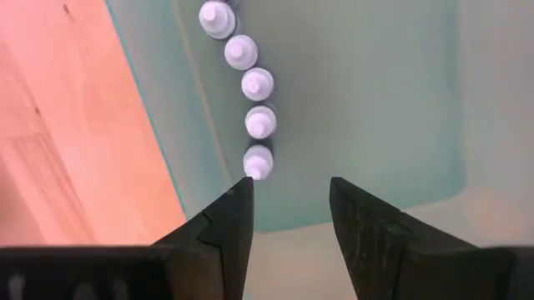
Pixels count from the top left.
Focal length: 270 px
Determine the left-right offset of the tiny bottle at <242, 47> from the fingertips.
0.9 in left
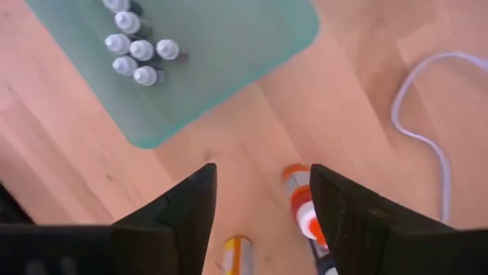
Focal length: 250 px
Determine the left-right offset of the white cap at <127, 22> from the fingertips.
4.4 in left
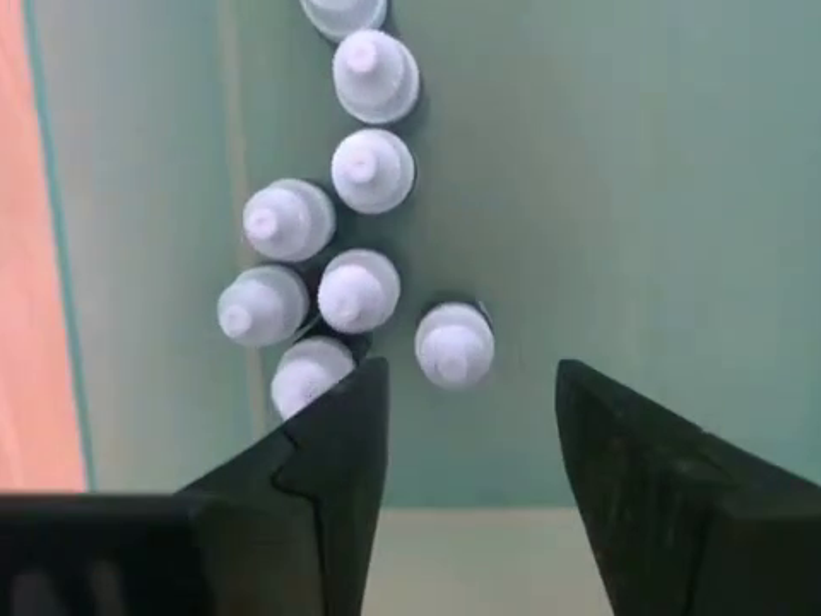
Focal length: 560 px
Determine the left-right offset of the white-capped bottle at <262, 307> from the fingertips.
1.6 in left
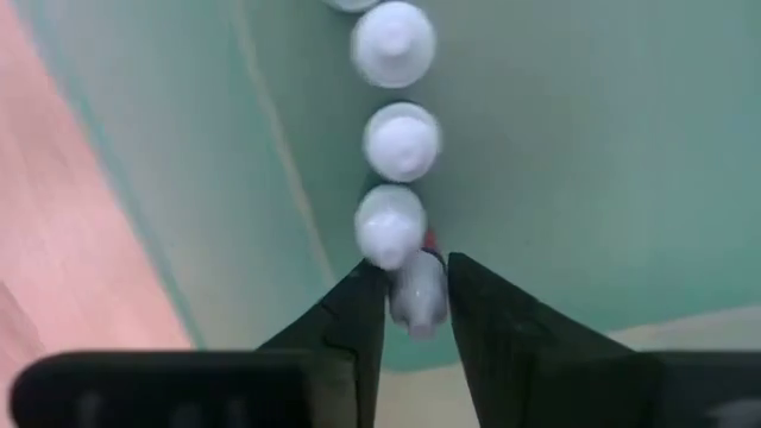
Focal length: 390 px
Determine the left-right offset of the white-capped bottle at <389, 215> from the fingertips.
0.3 in left
